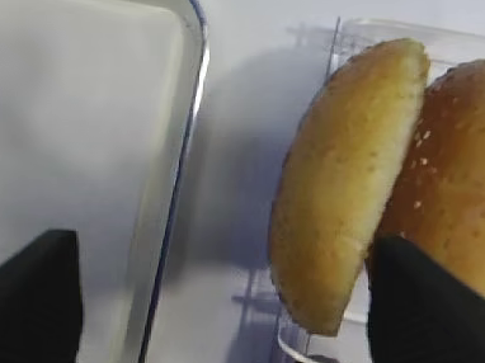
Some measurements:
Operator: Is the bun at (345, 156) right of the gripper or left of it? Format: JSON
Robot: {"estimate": "right"}
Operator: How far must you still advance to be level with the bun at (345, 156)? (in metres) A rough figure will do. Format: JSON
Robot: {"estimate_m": 0.04}
